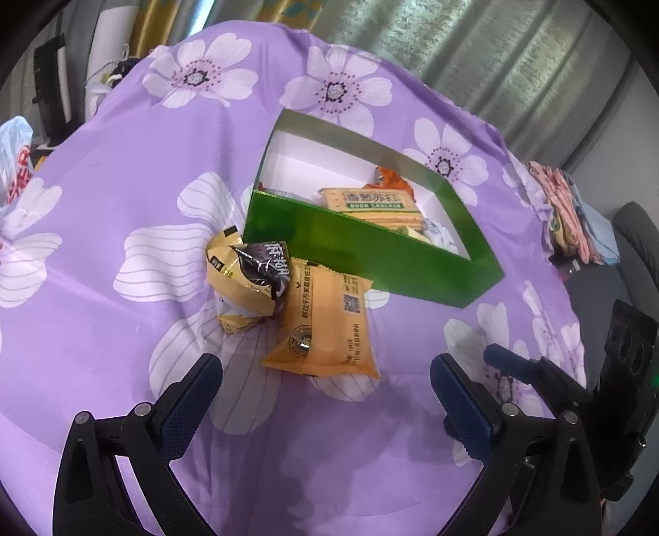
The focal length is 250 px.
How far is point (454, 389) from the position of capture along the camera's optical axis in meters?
0.083

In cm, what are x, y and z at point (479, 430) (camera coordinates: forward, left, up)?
(6.1, -4.9, -4.8)

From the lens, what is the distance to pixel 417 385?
0.190 meters

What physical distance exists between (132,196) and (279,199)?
0.155m

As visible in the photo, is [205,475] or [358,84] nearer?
[205,475]

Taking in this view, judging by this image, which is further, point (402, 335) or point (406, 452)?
point (402, 335)

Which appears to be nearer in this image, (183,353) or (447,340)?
(183,353)

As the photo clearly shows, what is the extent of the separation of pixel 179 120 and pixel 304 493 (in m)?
0.438

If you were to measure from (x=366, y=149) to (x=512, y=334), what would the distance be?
13.68 inches

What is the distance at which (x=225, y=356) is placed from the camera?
0.147m

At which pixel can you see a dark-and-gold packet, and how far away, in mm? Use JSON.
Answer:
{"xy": [251, 272], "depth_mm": 136}

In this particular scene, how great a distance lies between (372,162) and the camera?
327 millimetres

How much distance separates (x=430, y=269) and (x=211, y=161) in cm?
25.1

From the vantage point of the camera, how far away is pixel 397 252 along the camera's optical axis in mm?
194

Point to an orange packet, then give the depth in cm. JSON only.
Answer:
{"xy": [325, 326], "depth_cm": 15.9}

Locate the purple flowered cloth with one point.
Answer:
[103,198]

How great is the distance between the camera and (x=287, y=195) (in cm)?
24.1

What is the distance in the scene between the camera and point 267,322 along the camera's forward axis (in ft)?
0.573

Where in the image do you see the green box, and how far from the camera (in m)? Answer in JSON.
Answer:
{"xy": [371, 252], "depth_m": 0.193}

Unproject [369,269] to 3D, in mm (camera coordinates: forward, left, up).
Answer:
(211, -36, 10)

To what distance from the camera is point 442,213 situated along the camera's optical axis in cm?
35.0
